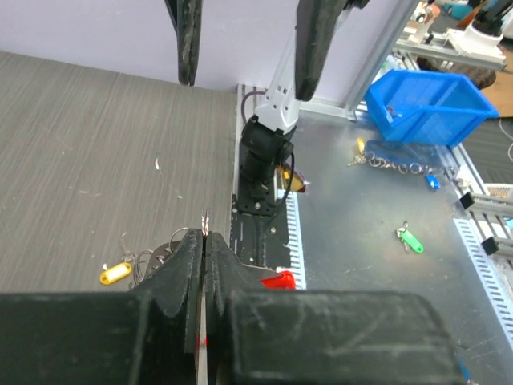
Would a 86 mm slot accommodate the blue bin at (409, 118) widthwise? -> Nope
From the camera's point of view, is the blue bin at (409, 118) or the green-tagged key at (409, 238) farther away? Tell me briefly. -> I think the blue bin.
